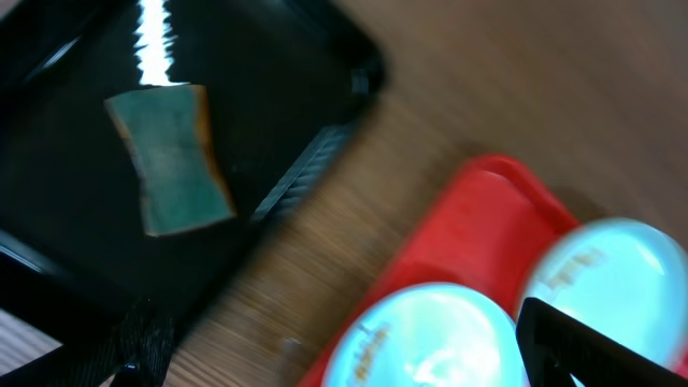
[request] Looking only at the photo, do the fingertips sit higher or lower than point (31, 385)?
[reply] Higher.
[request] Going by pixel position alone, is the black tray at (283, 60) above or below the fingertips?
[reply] Above.
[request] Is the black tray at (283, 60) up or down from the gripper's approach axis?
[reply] Up.
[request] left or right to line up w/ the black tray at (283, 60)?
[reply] Left.
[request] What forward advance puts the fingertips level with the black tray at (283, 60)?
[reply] 20.7 cm.
